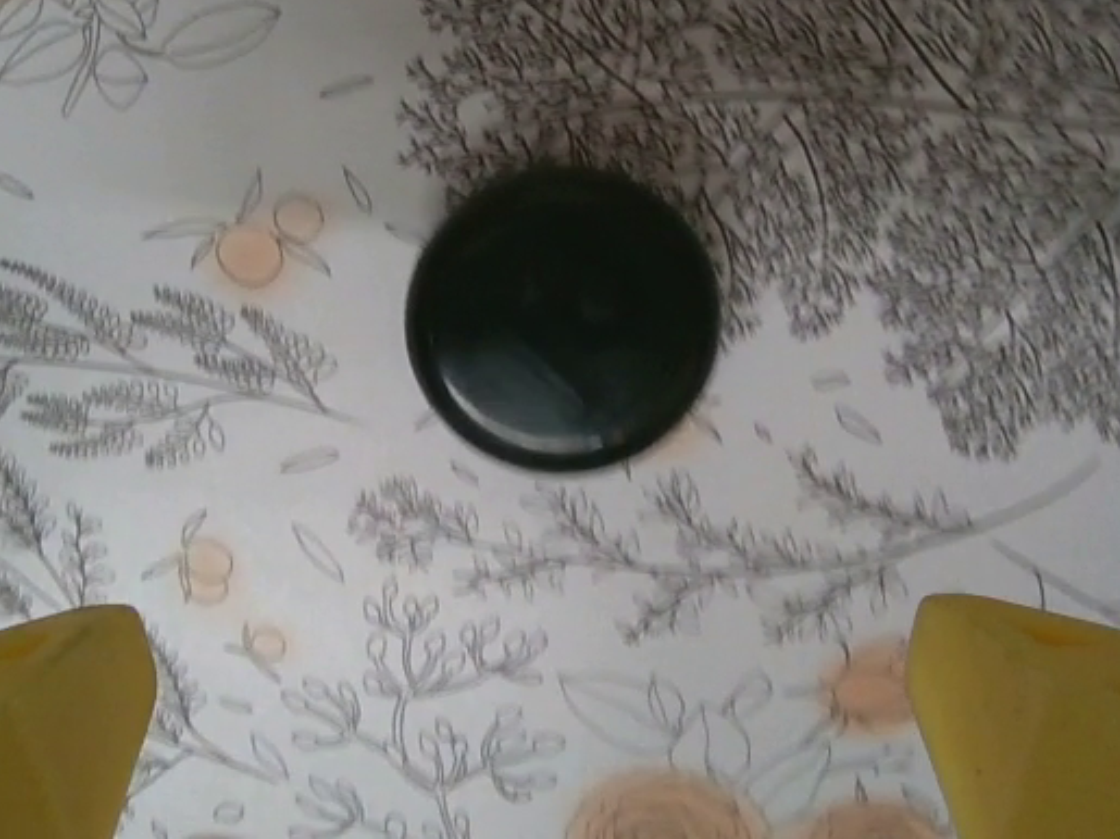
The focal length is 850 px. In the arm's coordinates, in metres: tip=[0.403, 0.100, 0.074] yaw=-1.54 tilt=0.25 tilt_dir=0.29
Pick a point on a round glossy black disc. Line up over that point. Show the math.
Round glossy black disc: pixel (562, 320)
Spot straight below the gripper: (543, 486)
Offset right in the picture ≈ 0.003 m
Offset up in the picture ≈ 0.028 m
Picture right, in the arm's axes = (cos(yaw), sin(yaw)) = (cos(-1.54), sin(-1.54)) = (0.031, -1.000)
Picture up, in the arm's axes = (-sin(yaw), cos(yaw)) = (1.000, 0.031)
Move = offset right * picture right + offset up * picture up = 0.003 * (0.031, -1.000) + 0.028 * (1.000, 0.031) = (0.028, -0.002) m
New position = tip + move = (0.403, 0.100) + (0.028, -0.002) = (0.431, 0.098) m
Distance to move = sqrt(0.028^2 + (-0.002)^2) = 0.028 m
Lined up already (within 0.02 m)? 0.028 >= 0.02, so no
